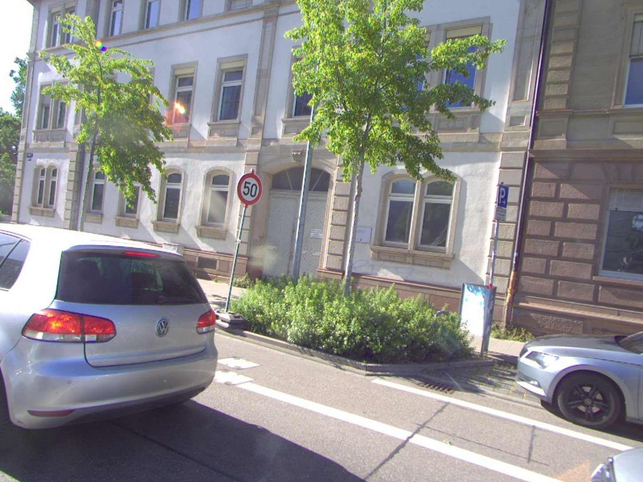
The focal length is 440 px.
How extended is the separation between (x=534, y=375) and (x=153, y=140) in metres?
12.8

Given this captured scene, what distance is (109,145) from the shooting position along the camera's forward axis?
40.9 ft

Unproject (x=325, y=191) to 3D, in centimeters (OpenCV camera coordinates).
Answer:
(13, -153, 1416)

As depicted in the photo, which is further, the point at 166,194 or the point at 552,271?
the point at 166,194

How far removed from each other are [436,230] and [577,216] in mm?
3256

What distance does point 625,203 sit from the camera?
985 cm

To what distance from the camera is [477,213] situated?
1127 centimetres

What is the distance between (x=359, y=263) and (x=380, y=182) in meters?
2.28

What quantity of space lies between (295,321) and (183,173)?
1101cm

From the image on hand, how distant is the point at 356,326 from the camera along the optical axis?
6.95 meters

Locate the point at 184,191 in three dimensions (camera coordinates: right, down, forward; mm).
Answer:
(-5155, -1797, 16565)

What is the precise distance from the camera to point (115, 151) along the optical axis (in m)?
12.0

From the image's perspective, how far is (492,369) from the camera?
761 centimetres

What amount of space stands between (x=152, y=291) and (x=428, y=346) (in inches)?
209

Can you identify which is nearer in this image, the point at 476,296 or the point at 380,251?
the point at 476,296

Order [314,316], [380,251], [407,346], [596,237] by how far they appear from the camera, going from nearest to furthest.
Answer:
[407,346] < [314,316] < [596,237] < [380,251]

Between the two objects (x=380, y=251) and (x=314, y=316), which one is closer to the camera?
(x=314, y=316)

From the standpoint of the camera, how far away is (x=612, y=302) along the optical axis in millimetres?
9605

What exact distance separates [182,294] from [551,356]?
489 centimetres

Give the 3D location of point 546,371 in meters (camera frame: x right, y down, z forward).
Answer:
(2.88, 1.61, 5.62)

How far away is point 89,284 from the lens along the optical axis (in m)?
2.87

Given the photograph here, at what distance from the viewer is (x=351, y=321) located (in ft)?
23.8

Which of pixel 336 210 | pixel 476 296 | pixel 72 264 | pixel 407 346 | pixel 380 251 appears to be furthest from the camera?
pixel 336 210
